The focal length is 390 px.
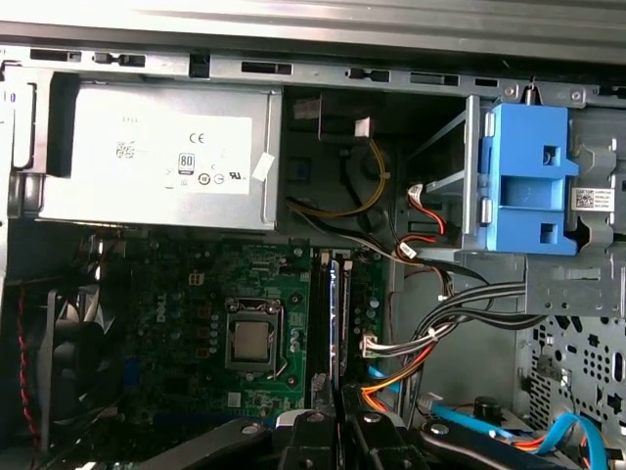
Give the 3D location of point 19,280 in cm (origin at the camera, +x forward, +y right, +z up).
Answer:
(20.9, -15.9, -2.2)

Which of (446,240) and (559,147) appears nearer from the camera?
(559,147)

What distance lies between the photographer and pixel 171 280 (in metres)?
0.353

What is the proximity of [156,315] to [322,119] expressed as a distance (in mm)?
240

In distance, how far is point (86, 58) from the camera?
0.204m

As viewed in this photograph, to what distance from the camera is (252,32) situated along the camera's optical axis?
201 mm

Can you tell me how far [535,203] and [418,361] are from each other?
153mm

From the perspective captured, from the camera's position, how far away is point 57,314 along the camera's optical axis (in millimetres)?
214

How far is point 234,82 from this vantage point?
211 millimetres

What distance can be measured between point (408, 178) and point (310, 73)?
0.163 meters

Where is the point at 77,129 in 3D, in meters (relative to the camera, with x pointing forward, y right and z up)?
(0.212, -0.129, 0.061)

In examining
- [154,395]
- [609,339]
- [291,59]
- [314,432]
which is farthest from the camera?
[154,395]

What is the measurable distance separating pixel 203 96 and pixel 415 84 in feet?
0.382

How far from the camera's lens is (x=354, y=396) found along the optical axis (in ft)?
0.413

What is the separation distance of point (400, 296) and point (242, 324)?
151 millimetres

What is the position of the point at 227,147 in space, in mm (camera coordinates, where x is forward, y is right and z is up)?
(215, -47, 52)

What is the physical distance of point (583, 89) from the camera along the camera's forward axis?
213 mm

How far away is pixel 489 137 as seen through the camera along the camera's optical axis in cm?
21.5

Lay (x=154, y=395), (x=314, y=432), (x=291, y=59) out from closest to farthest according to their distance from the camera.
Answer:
(x=314, y=432) → (x=291, y=59) → (x=154, y=395)

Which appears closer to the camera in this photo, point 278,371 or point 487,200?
point 487,200

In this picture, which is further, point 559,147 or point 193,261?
point 193,261

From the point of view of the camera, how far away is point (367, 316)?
353 mm

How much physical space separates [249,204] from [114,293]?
0.147 meters
